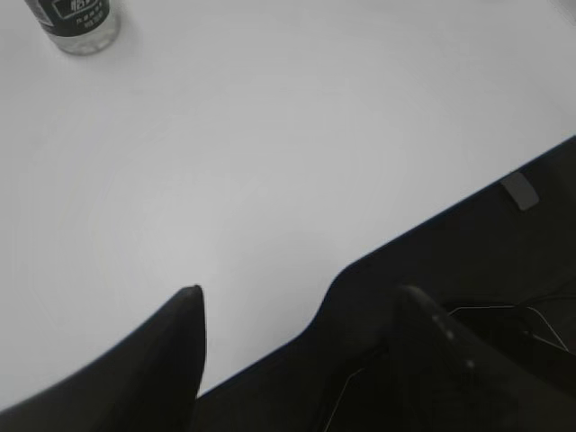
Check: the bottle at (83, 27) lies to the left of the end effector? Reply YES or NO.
YES

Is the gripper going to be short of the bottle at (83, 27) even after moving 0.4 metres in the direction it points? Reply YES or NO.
NO

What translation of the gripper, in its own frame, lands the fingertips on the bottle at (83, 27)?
0.168 metres left, then 0.077 metres up, then 0.283 metres forward

